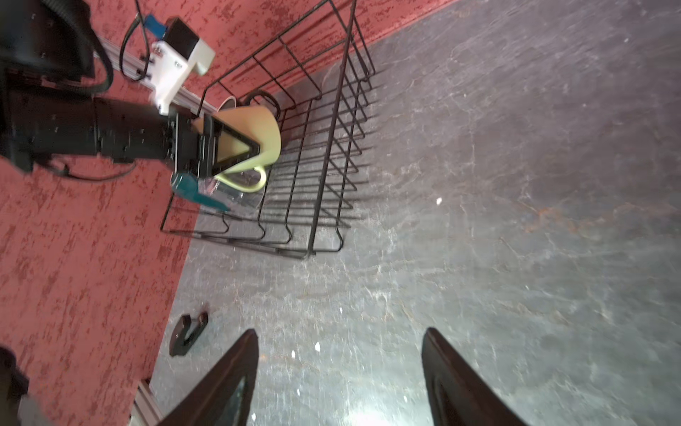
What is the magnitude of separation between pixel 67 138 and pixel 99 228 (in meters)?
0.507

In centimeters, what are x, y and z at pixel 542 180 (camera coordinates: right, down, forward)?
(19.9, -2.5, 22.9)

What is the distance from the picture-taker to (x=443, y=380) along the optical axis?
77 mm

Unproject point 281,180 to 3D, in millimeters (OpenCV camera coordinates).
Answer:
(-110, -53, 480)

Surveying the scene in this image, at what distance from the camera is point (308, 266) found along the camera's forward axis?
0.380m

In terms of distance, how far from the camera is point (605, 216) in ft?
0.648

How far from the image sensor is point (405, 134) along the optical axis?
336mm

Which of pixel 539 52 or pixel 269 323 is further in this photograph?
pixel 269 323

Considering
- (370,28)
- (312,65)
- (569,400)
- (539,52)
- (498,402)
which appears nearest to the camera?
(498,402)

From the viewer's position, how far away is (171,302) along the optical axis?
0.693 meters

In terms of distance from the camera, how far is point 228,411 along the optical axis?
75 mm

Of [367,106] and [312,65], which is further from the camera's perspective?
[312,65]

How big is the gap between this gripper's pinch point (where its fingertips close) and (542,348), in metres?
0.209

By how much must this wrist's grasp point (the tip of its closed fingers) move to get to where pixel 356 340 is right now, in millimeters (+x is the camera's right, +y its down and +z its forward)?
(25, 103, 204)

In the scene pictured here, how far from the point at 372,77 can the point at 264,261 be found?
0.361m

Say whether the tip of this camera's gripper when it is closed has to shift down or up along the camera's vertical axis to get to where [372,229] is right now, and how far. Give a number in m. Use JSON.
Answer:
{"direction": "up", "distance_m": 0.024}

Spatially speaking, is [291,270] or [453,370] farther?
[291,270]

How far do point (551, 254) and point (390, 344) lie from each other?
178 mm

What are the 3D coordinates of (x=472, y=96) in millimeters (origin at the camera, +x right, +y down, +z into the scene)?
(167, -128, 292)

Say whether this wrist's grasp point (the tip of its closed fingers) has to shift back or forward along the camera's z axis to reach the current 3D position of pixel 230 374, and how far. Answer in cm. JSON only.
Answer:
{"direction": "back", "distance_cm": 2.2}

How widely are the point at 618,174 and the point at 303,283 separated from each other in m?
0.365

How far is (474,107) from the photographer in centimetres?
28.8

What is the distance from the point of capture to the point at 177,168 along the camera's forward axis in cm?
26.4

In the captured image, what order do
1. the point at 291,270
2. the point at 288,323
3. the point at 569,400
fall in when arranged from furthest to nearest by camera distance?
1. the point at 291,270
2. the point at 288,323
3. the point at 569,400

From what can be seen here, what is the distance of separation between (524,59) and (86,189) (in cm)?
85.6

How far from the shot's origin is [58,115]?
20.1 centimetres

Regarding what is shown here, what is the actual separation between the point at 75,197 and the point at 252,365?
728 mm
